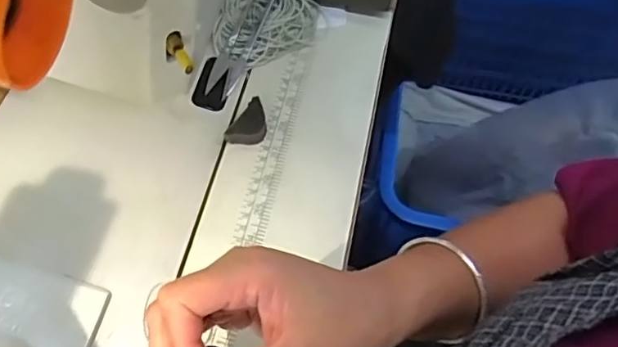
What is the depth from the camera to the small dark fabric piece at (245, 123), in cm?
44.5
